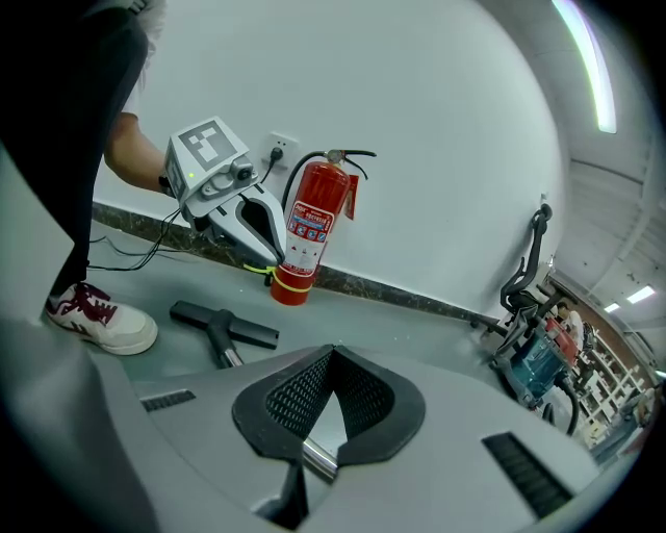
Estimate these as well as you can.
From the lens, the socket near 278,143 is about thirty-eight centimetres away.
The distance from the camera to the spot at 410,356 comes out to fifty centimetres.
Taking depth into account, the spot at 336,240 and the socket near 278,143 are thirty-seven centimetres apart.
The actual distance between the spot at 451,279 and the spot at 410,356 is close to fifty-seven centimetres.
